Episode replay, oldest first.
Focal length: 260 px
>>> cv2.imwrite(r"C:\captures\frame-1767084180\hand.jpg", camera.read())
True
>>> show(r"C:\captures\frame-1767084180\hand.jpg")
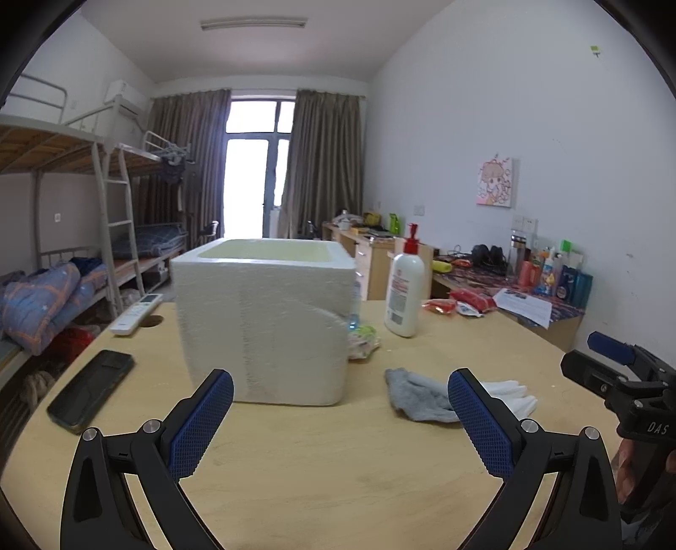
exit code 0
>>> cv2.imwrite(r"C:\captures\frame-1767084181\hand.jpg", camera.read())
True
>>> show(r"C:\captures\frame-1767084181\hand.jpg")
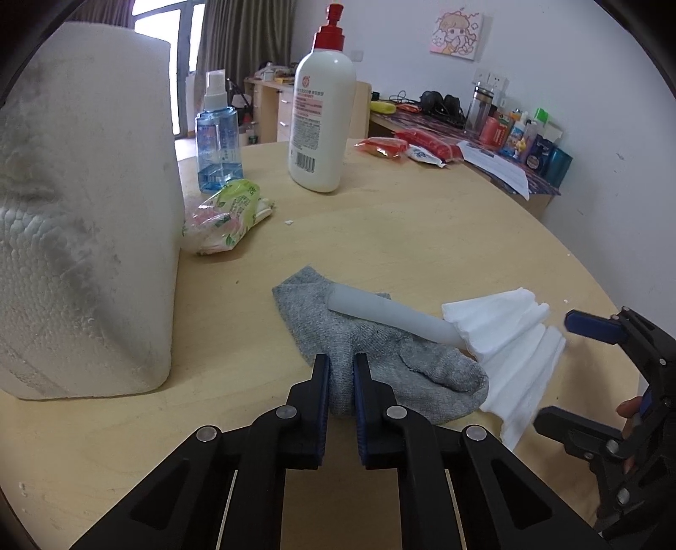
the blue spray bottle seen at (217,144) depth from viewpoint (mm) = 198
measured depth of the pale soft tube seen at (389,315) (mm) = 134
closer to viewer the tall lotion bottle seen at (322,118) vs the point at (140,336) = point at (140,336)
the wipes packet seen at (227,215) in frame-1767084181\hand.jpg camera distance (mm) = 161
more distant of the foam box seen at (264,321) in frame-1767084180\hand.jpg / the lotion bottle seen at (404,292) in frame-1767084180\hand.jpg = lotion bottle
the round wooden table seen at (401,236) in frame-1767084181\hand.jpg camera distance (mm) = 223
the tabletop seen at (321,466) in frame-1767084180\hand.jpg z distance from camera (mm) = 200
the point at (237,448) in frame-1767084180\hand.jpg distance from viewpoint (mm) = 205
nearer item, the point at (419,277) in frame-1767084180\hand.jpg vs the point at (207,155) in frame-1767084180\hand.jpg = point at (419,277) in frame-1767084180\hand.jpg
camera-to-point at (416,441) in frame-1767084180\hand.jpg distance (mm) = 233
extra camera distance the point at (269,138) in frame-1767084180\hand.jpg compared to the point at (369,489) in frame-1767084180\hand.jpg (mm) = 3069
